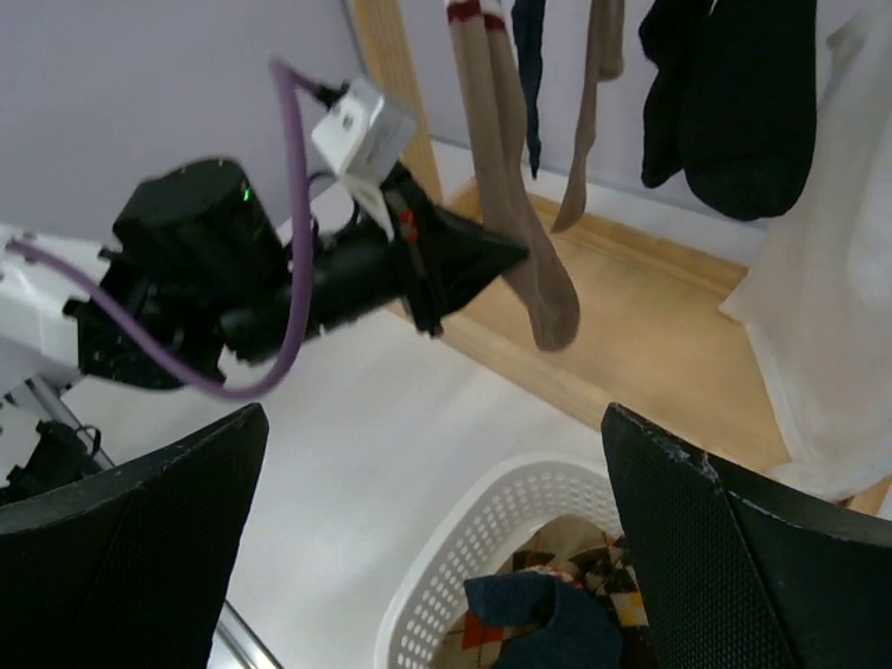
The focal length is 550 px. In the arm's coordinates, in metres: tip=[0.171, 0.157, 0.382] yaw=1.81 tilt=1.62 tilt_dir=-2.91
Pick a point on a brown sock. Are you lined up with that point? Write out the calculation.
Brown sock: pixel (523, 237)
Going straight down, the gripper lands: below the image
Error right in the image ≈ 0.039 m
Error up in the image ≈ 0.227 m
Image right, in the arm's axes = (cos(yaw), sin(yaw)) = (cos(1.81), sin(1.81)) = (-0.237, 0.972)
Image up, in the arm's axes = (-sin(yaw), cos(yaw)) = (-0.972, -0.237)
Move = error right * image right + error up * image up = 0.039 * (-0.237, 0.972) + 0.227 * (-0.972, -0.237) = (-0.230, -0.016) m
Target = tip + move = (0.171, 0.157) + (-0.230, -0.016) = (-0.059, 0.141) m
Distance to move = sqrt((-0.230)^2 + (-0.016)^2) = 0.231 m
Lined up (within 0.02 m)? 0.231 >= 0.02, so no
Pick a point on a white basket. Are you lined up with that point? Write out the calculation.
White basket: pixel (474, 558)
Going straight down, the gripper lands: below the image
Error right in the image ≈ -0.032 m
Error up in the image ≈ 0.089 m
Image right, in the arm's axes = (cos(yaw), sin(yaw)) = (cos(1.81), sin(1.81)) = (-0.237, 0.972)
Image up, in the arm's axes = (-sin(yaw), cos(yaw)) = (-0.972, -0.237)
Move = error right * image right + error up * image up = -0.032 * (-0.237, 0.972) + 0.089 * (-0.972, -0.237) = (-0.079, -0.052) m
Target = tip + move = (0.171, 0.157) + (-0.079, -0.052) = (0.092, 0.105) m
Distance to move = sqrt((-0.079)^2 + (-0.052)^2) = 0.095 m
Lined up (within 0.02 m)? 0.095 >= 0.02, so no
